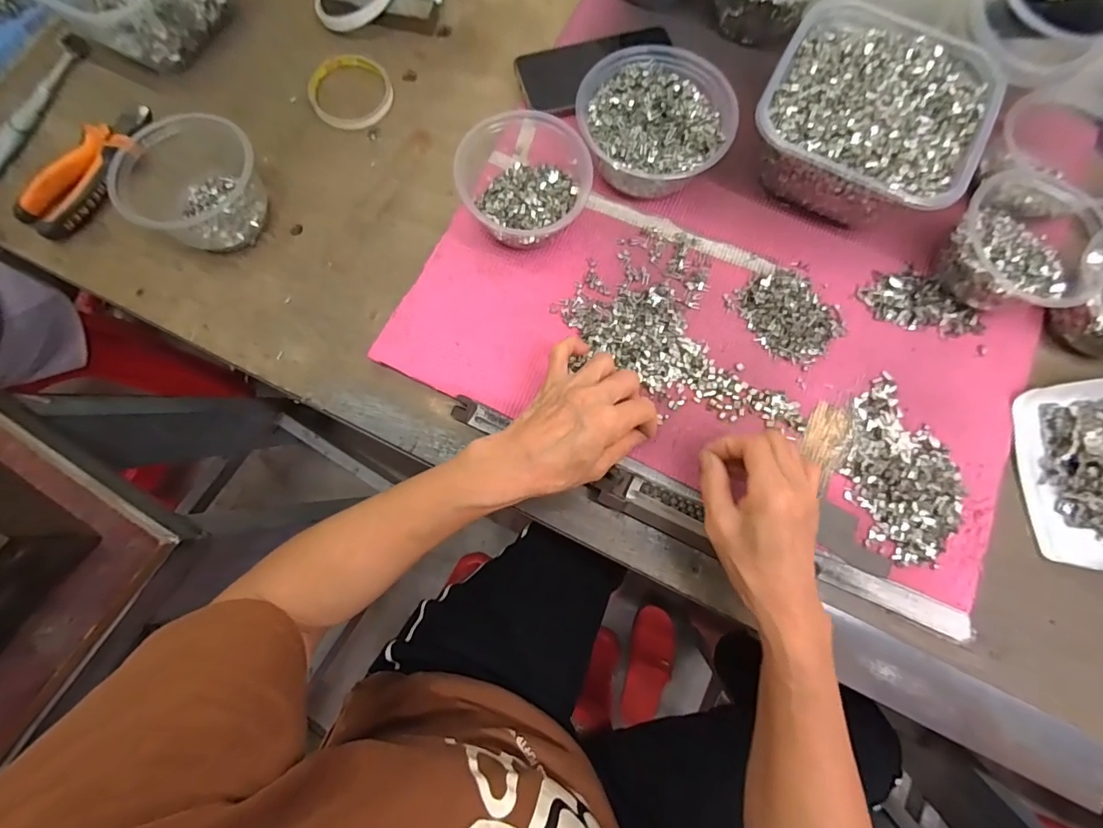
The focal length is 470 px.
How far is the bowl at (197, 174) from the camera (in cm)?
42.4
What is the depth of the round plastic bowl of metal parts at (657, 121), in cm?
43.3
